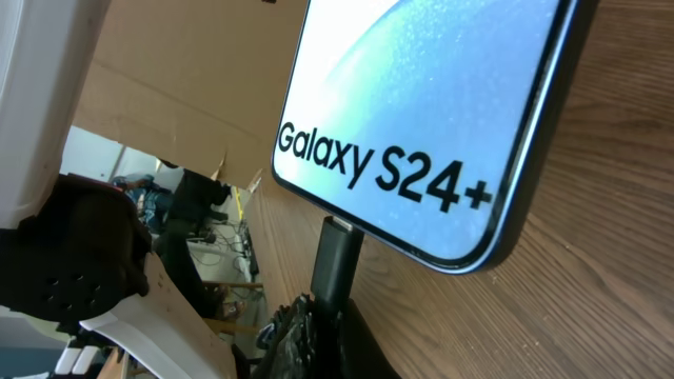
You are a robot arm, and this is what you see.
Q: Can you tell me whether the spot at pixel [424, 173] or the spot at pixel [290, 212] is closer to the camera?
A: The spot at pixel [424, 173] is closest.
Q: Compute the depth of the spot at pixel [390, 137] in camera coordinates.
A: Maybe 6.9 cm.
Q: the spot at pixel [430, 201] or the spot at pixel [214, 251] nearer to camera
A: The spot at pixel [430, 201], by the look of it.
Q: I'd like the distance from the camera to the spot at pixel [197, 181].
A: Roughly 350.5 cm from the viewpoint.
